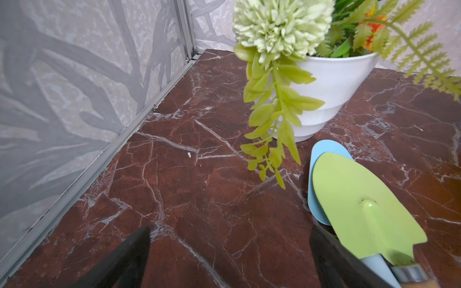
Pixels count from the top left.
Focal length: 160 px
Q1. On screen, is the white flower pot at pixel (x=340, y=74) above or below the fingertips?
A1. above

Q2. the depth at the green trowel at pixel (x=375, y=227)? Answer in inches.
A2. approx. 5.3 in

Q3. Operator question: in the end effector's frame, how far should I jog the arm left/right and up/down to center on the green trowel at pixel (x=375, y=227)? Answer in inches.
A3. 4.8 in to the right; 1.3 in down

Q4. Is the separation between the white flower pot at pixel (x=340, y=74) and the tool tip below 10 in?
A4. yes

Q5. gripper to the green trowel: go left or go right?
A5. right

